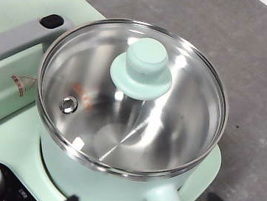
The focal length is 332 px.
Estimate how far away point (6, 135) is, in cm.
32.2
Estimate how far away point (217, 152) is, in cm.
36.5
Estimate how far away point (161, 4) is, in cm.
58.4
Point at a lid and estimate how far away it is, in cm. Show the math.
Position in the image: (130, 93)
Edge pixels: (38, 76), (225, 121)
Size in the image = √((225 - 38)² + (121 - 76)²) = 192 px
Real size ≈ 15.5 cm
Depth = focal length × real size / size in the image = 332 × 15.5 / 192 = 26.8 cm
